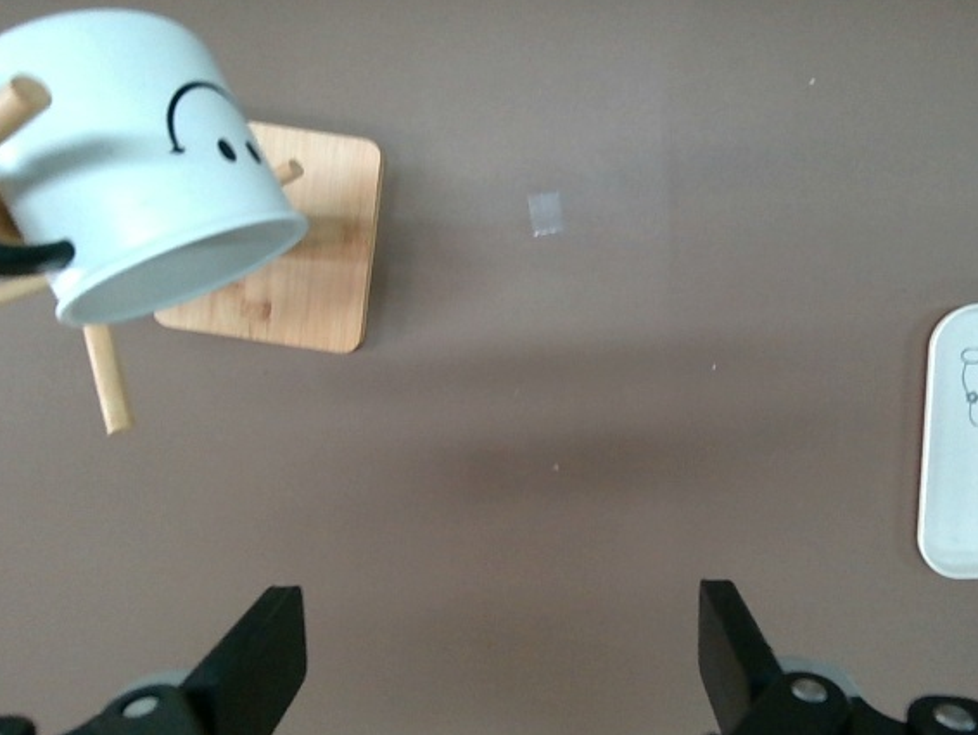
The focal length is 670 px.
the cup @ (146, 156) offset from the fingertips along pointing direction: 7 cm.
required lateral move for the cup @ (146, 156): Left.
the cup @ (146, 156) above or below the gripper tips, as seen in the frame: Above.
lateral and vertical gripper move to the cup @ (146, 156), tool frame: Left: 13 cm / up: 12 cm.
